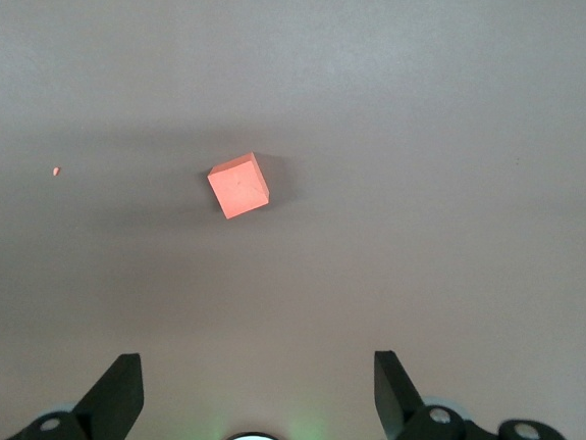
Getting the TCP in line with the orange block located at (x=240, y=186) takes four centimetres left and five centimetres up.
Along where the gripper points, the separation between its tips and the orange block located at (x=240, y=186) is thirty-five centimetres.
